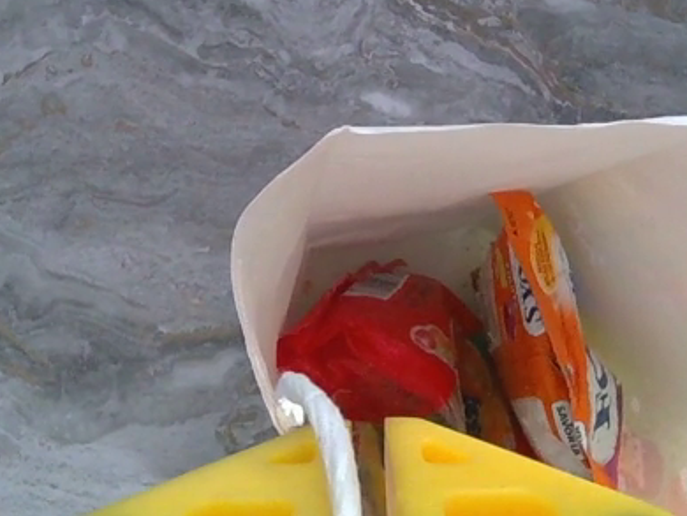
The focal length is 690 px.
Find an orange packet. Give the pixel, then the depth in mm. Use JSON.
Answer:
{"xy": [541, 337], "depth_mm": 271}

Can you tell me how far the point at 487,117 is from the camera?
1.452 ft

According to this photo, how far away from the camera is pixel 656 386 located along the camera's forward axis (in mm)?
300

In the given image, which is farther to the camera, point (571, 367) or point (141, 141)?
point (141, 141)

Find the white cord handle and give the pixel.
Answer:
(344, 495)

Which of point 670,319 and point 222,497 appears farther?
point 670,319

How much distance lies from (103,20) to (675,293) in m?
0.350

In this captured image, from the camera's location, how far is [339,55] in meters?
0.433

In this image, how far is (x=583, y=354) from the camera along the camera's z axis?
27.5 centimetres

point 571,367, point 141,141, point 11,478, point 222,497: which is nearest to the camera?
point 222,497

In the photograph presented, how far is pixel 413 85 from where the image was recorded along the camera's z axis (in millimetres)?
438

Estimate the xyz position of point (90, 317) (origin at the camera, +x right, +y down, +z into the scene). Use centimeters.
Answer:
(-13.8, 3.2, 38.4)

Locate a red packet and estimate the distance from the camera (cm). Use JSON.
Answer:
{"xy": [374, 346], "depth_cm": 29.0}

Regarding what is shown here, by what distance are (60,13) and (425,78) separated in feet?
0.753

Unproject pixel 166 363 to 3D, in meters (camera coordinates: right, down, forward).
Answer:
(-0.097, 0.057, 0.386)

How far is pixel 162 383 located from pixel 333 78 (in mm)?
208

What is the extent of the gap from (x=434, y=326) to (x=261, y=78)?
0.205m

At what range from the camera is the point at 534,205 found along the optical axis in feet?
0.903

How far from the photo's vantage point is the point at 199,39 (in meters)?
0.421

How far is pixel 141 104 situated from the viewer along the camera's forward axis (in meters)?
0.408
